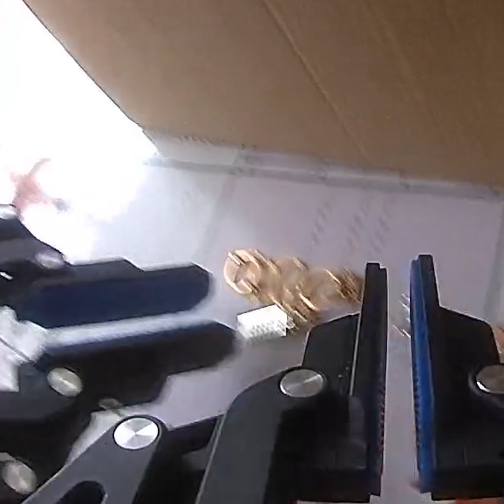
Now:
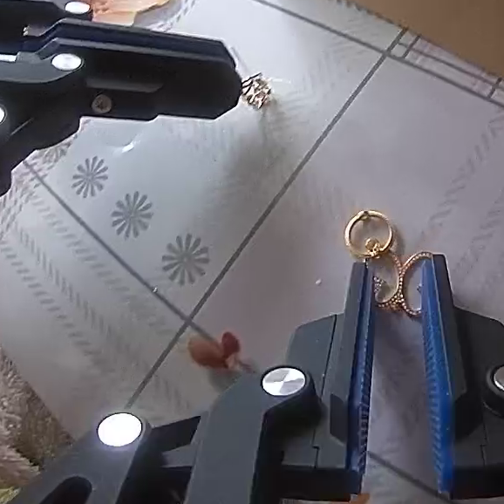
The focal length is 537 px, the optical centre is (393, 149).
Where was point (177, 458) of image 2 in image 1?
on the gripper
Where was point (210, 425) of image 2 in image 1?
on the gripper
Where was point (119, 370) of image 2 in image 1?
hidden
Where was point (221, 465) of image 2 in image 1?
on the gripper
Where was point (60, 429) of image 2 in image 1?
out of view
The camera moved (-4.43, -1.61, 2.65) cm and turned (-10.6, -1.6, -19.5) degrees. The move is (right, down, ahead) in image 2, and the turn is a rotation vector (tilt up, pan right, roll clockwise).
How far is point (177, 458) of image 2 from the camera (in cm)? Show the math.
In image 1: it moves with the camera, so can't triangulate
Depth by eye ≈ 6.6 cm
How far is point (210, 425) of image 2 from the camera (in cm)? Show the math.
In image 1: it moves with the camera, so can't triangulate
Depth by eye ≈ 6.8 cm
